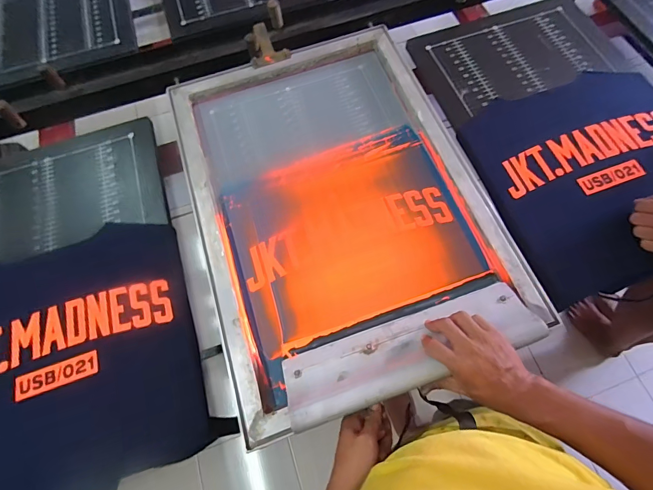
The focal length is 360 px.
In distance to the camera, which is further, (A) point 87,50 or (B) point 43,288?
(A) point 87,50

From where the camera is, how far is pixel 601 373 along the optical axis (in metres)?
1.183

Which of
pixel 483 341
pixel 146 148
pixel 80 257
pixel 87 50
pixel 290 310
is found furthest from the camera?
pixel 87 50

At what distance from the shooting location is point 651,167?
2.374 feet

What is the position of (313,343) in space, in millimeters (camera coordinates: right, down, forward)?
(-18, 143, 536)

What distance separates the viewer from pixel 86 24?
82.1 cm

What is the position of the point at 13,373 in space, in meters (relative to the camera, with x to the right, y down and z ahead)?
(-0.469, 0.193, 0.575)

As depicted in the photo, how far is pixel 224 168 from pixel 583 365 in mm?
1291

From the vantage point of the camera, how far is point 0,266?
632 mm

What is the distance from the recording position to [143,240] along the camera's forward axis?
630mm

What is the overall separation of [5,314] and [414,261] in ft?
2.132

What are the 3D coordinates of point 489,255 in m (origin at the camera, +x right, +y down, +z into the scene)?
(0.263, 0.017, 0.571)

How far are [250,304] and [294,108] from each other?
0.387 metres

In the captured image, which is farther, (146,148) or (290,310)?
(146,148)

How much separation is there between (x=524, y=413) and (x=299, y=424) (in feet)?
0.863

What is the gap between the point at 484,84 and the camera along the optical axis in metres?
0.695

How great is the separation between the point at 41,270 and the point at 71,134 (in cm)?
31.1

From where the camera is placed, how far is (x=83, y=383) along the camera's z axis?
0.570m

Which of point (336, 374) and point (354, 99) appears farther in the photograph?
point (354, 99)

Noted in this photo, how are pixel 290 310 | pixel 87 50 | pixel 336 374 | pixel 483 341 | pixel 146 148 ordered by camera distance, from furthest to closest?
pixel 87 50 → pixel 146 148 → pixel 290 310 → pixel 336 374 → pixel 483 341

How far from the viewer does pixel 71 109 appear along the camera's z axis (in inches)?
29.94

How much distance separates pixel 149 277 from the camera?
24.14 inches

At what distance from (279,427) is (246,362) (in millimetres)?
96
